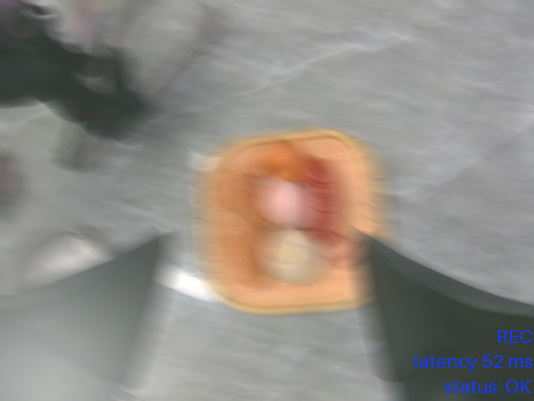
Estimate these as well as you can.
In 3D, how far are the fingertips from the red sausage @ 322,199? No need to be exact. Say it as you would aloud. eight inches
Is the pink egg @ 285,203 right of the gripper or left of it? right
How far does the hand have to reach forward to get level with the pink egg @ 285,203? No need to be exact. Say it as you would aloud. five inches
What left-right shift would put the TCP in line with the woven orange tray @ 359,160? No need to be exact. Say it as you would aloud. four inches to the right
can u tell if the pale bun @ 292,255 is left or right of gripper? right
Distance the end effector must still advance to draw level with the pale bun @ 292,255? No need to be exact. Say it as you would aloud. four inches
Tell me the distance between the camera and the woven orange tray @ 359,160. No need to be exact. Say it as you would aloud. fourteen inches
